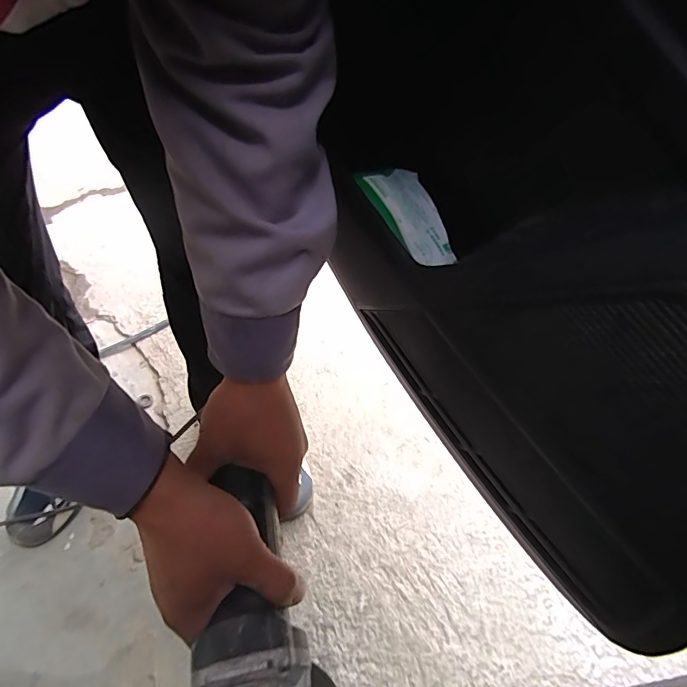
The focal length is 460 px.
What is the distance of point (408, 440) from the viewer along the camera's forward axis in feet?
2.855

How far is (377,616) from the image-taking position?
2.166 feet

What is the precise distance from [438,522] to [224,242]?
2.048ft

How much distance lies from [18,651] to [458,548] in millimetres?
638

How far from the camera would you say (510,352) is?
0.254 metres

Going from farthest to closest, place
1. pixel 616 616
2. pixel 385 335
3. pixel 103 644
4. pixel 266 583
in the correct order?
pixel 103 644
pixel 385 335
pixel 266 583
pixel 616 616

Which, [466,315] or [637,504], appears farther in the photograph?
[466,315]

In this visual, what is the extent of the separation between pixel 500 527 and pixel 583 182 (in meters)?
0.644

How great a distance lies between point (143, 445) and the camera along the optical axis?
0.299 meters

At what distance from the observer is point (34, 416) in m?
0.265

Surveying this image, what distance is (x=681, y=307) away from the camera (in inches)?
6.96

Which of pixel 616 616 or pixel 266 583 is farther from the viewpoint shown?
pixel 266 583

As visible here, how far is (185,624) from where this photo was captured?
0.996ft

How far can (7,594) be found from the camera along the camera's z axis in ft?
2.189

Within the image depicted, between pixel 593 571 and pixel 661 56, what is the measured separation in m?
0.259

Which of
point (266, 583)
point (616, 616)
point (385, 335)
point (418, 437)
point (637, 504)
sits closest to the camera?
point (637, 504)

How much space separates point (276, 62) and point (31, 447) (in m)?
0.261

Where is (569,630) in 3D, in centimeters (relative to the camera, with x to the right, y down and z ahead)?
(32.1, 40.7, 65.3)

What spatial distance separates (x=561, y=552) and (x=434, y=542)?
0.495 m

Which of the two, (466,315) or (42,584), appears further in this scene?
(42,584)

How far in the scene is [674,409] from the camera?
0.189 metres

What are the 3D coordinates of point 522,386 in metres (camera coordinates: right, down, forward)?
(0.099, 0.024, 0.254)

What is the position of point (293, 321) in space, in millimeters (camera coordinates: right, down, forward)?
(-40, -18, 370)
